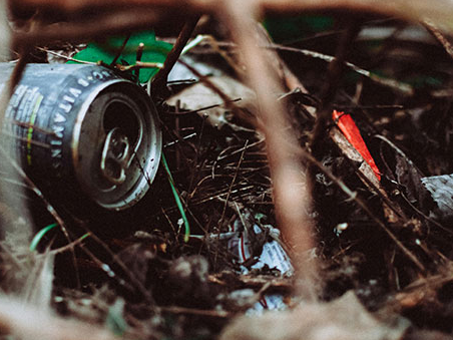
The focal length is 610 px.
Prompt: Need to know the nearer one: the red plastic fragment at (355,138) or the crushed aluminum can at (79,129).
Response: The crushed aluminum can

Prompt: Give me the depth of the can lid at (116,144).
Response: Approximately 26.4 centimetres

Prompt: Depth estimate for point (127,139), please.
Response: Approximately 27.1 centimetres

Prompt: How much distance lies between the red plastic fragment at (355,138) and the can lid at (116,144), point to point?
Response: Approximately 12.2 centimetres

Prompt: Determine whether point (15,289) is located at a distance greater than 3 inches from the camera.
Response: Yep

